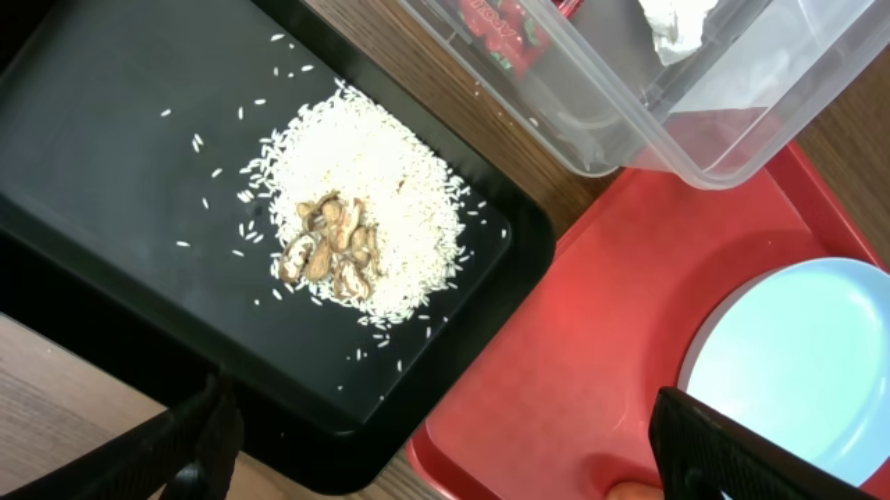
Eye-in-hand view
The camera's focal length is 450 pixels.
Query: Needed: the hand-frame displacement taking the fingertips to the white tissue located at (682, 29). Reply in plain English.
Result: 4.7 inches to the right, 2.9 inches up and 7.2 inches forward to get there.
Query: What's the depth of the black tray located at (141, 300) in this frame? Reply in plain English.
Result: Roughly 9.3 inches from the viewpoint.
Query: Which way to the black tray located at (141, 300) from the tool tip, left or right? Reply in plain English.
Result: Going by the photo, left.
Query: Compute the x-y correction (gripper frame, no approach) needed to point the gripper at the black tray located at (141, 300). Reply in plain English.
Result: In the gripper's own frame, pointing the fingers straight at the black tray located at (141, 300) calls for a shift of 6.3 inches to the left and 2.2 inches down.
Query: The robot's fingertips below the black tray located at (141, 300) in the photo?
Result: Yes.
